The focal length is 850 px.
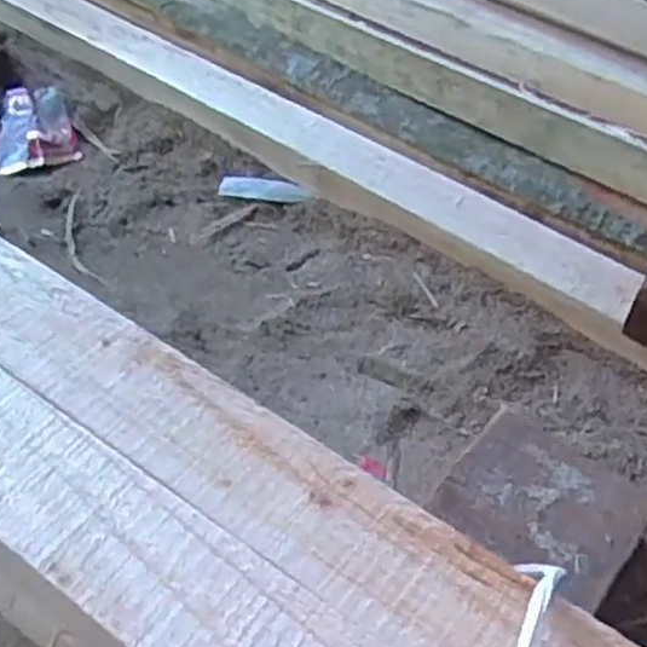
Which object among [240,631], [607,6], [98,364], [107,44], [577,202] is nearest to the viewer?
[240,631]

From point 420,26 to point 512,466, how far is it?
22.09 inches

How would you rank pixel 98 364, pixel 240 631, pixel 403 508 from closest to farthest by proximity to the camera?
pixel 240 631, pixel 403 508, pixel 98 364

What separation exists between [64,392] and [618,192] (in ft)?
1.829

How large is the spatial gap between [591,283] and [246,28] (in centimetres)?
49.5

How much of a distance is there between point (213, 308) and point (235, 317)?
22 mm

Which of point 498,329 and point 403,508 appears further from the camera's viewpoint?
point 498,329

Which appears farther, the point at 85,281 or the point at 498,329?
the point at 85,281

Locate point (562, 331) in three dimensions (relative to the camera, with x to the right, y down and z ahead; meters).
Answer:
(0.201, 0.007, 0.721)

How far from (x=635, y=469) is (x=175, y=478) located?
40.8 centimetres

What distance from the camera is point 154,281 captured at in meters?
0.813

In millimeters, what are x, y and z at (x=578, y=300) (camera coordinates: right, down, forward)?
(214, -19, 720)

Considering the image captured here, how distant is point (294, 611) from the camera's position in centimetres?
34.5

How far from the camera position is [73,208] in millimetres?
868

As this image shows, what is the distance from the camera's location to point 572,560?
1.793 feet

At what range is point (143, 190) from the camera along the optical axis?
34.93 inches

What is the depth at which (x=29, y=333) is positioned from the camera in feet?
1.446

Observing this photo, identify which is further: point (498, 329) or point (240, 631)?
point (498, 329)

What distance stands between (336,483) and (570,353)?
38.5 centimetres

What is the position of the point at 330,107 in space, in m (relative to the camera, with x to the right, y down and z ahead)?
(0.007, -0.223, 0.884)

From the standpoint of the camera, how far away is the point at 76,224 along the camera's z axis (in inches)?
33.66

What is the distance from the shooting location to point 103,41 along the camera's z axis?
38.67 inches

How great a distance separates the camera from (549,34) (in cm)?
89.4
